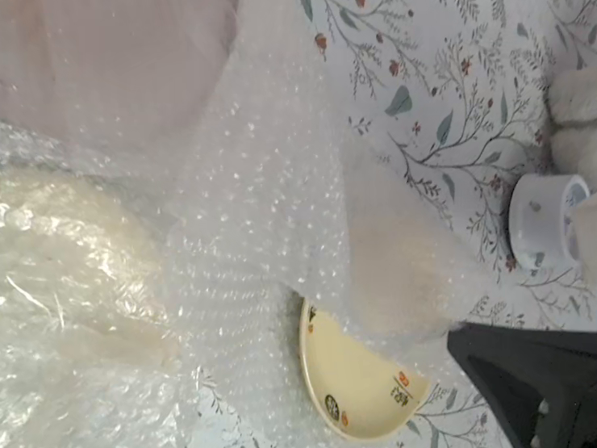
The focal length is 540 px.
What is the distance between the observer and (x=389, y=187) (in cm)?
41.4

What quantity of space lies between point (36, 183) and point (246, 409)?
0.181 metres

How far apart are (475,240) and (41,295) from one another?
0.375m

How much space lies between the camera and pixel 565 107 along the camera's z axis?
0.563 m

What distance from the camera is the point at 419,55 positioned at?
1.436 ft

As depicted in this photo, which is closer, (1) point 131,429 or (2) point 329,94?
(1) point 131,429

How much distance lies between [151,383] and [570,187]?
1.445 feet

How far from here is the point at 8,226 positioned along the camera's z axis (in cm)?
22.3

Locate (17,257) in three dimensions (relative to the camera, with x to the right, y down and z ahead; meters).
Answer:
(-0.123, 0.014, 0.224)

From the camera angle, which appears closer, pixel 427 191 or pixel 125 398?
pixel 125 398

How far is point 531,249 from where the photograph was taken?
1.686ft

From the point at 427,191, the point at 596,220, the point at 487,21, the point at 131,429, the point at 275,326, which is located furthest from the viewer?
the point at 487,21

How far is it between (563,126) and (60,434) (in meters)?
0.537

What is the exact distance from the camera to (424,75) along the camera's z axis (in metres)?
0.442

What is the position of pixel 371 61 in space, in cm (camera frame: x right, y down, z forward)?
(4.9, -10.9, 40.1)

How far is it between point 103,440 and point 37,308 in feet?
0.201

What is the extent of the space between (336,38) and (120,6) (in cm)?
16.4

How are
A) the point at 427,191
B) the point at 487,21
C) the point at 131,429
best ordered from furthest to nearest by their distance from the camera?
the point at 487,21, the point at 427,191, the point at 131,429

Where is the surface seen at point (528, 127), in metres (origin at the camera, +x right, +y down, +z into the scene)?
(0.217, -0.086, 0.548)

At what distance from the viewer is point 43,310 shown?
22.7 centimetres

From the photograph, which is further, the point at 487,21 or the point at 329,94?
the point at 487,21

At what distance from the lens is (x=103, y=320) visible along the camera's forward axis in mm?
246

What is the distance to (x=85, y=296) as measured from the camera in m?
0.242
